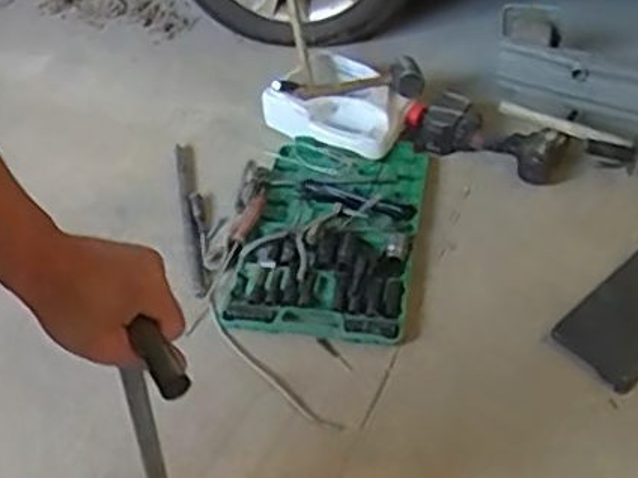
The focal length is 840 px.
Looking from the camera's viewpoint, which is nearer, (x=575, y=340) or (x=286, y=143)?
(x=575, y=340)

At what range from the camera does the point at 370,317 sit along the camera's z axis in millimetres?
1349

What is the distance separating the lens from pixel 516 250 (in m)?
1.474

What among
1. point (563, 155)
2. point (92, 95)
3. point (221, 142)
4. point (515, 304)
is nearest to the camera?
point (515, 304)

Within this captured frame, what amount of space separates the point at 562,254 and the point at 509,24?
0.555 metres

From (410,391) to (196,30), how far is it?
1101mm

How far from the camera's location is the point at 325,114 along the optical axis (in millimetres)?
1640

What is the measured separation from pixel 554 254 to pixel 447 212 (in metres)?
0.212

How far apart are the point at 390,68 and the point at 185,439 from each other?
0.842 meters

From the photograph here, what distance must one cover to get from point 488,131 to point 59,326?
4.002 ft

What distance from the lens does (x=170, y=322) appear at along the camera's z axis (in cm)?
53.9

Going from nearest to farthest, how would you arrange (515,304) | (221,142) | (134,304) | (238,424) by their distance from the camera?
(134,304) < (238,424) < (515,304) < (221,142)

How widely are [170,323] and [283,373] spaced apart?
79.3 cm

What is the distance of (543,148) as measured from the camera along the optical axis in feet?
5.154

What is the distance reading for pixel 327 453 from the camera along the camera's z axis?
4.026 ft

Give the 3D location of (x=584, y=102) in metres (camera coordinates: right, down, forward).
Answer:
(0.519, -0.266, 1.617)

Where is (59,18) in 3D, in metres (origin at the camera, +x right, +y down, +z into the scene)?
(-0.662, -0.563, 2.149)

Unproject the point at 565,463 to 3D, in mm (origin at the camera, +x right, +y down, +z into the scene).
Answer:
(336, 307, 1152)

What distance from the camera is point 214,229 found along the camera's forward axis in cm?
151.5

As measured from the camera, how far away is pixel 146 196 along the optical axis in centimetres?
182.2

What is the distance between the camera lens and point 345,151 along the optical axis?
161.5cm

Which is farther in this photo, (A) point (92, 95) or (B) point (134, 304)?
(A) point (92, 95)

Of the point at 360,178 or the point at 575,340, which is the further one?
the point at 360,178
